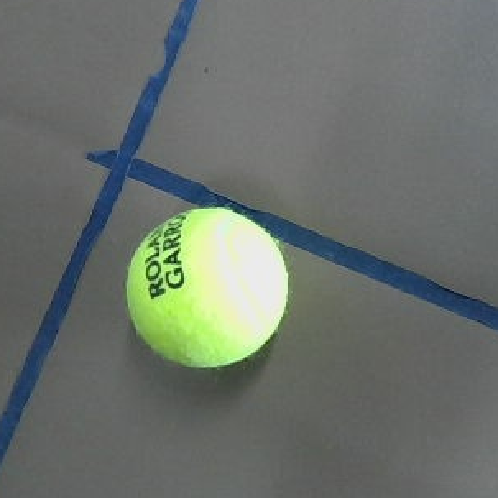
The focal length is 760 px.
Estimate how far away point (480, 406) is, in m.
0.35
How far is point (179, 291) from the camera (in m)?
0.30
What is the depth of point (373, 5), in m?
0.37
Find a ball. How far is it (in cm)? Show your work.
Position in the image: (207, 272)
Edge pixels: (125, 287), (286, 287)
Size in the image = 286 − 125 = 161 px
Actual size ≈ 6.6 cm
Distance from the camera = focal length × actual size / size in the image = 760 × 6.6 / 161 = 31.2 cm
